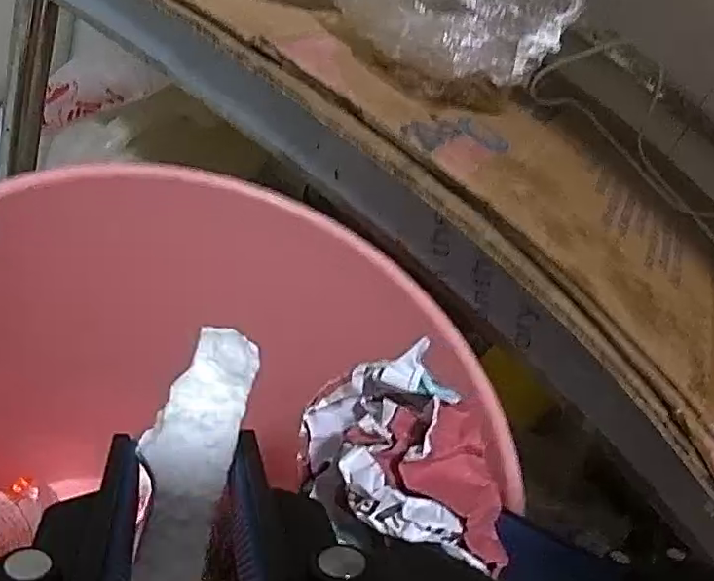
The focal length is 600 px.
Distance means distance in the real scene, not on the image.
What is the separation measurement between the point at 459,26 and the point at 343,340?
174 mm

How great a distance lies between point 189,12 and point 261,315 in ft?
0.59

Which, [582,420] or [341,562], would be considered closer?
[341,562]

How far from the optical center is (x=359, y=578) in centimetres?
7.6

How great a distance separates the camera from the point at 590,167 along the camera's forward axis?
37.2 centimetres

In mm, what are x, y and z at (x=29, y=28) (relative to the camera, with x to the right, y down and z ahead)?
(-247, -215, 394)

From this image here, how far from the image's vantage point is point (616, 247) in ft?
0.99

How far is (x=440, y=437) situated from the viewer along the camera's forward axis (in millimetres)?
157

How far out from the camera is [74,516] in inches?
3.33

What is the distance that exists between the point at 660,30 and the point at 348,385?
0.55m

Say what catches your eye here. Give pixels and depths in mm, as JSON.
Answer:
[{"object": "upright foam strip", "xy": [196, 467], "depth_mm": 109}, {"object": "pink bin", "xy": [16, 264], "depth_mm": 197}]

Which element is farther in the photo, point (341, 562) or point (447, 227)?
point (447, 227)

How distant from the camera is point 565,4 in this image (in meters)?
0.30

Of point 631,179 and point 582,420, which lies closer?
point 582,420

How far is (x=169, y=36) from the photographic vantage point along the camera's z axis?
1.055 ft

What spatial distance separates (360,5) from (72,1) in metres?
0.21

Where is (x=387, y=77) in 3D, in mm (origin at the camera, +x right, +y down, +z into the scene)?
(21, -117, 323)

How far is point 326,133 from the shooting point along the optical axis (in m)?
0.29
